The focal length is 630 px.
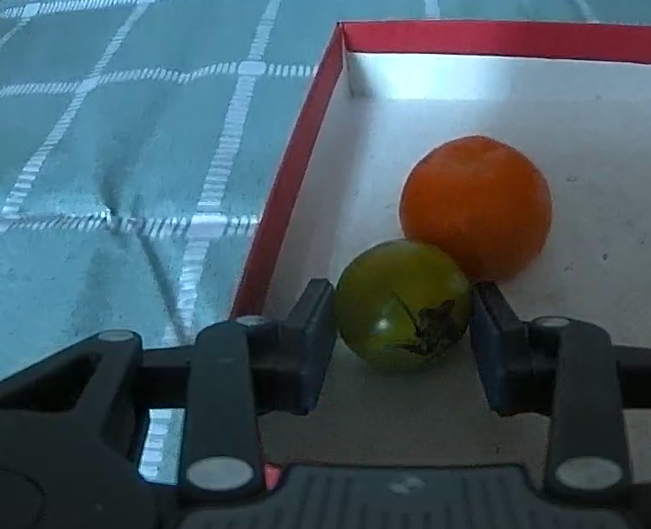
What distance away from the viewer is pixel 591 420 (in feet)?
0.241

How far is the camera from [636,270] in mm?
183

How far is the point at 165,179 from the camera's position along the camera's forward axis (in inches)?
9.48

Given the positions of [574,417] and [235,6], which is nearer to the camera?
[574,417]

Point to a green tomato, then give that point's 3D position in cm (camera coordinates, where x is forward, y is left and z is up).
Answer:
(404, 317), at (14.3, -1.8, -1.2)

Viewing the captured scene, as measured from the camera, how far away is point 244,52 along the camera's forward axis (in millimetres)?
307

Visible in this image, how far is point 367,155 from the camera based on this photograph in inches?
9.34

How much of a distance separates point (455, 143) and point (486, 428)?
83 millimetres

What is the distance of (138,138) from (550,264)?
0.177 m

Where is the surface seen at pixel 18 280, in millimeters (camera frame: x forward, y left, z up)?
(209, 111, -10)

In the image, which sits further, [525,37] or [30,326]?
[525,37]

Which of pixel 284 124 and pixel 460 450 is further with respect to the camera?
pixel 284 124

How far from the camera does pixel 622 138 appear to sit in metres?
0.225

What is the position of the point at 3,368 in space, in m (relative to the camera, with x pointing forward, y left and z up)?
(0.183, 0.103, -0.037)

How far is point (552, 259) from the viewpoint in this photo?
0.191 metres

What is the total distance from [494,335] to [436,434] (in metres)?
0.050

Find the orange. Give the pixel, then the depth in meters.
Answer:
(475,215), 0.168 meters

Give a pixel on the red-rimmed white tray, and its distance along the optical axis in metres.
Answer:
(633, 40), 0.227 metres

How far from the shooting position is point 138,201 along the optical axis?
0.764ft

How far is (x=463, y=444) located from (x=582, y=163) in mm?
123
